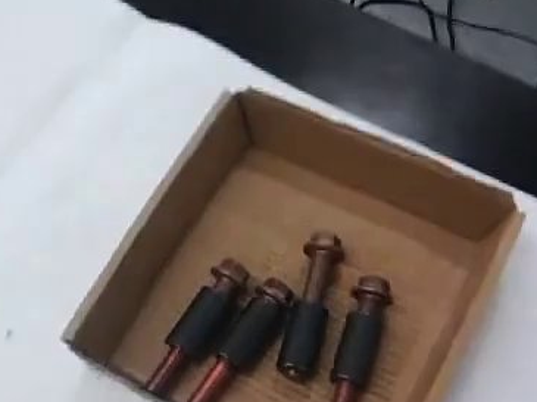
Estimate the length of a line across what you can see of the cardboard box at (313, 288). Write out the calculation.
True size ≈ 15.8 cm
Edge pixels: (149, 202), (458, 364)
Apparent size = √((458 − 149)² + (364 − 202)²) = 349 px
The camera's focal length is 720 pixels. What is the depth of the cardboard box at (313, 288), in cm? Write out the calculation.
Distance from the camera = focal length × true size / apparent size = 720 × 15.8 / 349 = 32.6 cm
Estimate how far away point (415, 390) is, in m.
0.331
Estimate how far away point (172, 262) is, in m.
0.371
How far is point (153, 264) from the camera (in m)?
0.361
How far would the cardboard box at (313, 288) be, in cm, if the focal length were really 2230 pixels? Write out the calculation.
Distance from the camera = focal length × true size / apparent size = 2230 × 15.8 / 349 = 101.0 cm
